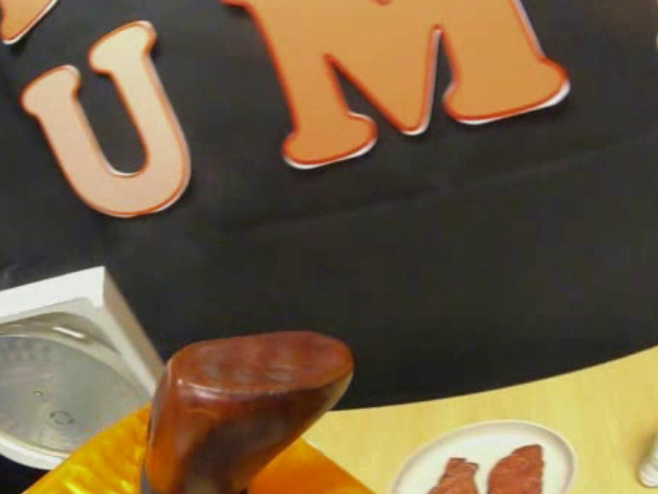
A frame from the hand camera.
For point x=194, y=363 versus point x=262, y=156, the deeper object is point x=262, y=156.
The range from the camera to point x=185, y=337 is 79.3 cm.
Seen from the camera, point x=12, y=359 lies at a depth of 28.9 cm.
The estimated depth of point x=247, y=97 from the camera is 56.3 cm.
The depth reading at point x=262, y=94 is 55.7 cm.
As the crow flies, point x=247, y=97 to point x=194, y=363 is 54.6 cm.
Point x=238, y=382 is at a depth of 7.4 cm.
